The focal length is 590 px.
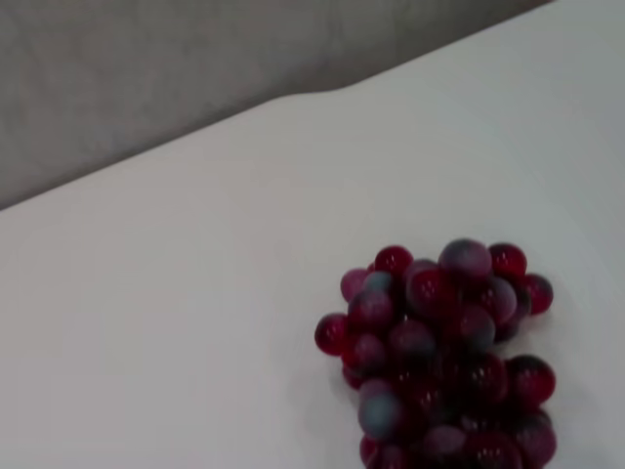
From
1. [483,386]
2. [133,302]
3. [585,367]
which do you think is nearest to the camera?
[483,386]

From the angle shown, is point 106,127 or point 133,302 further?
point 106,127

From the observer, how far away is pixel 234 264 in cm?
34.9

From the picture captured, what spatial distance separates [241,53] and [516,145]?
0.20 m

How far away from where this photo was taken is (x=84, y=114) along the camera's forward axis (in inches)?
16.95

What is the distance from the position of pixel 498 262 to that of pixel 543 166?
10.2 cm

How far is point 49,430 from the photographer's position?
304mm

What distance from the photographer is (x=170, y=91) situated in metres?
0.44

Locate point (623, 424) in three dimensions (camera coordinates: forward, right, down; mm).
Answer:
(237, 125, 74)

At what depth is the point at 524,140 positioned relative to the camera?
355 mm

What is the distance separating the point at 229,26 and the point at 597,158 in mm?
253

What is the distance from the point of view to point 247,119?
0.45 meters

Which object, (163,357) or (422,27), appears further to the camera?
(422,27)

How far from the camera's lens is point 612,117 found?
0.35 metres

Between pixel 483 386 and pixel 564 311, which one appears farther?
pixel 564 311

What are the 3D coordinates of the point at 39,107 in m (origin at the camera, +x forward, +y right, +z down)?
(0.418, -0.185, -0.090)

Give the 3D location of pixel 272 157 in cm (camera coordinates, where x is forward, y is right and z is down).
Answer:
(40.7, -2.3, -5.4)

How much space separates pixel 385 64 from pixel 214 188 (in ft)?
0.58

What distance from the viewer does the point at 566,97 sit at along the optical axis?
372 mm

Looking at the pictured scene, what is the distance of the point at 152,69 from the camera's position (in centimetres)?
42.4

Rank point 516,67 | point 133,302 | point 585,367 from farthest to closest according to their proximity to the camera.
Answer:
point 516,67 → point 133,302 → point 585,367

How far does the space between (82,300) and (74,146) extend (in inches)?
5.41

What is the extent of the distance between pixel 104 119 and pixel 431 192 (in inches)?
9.67
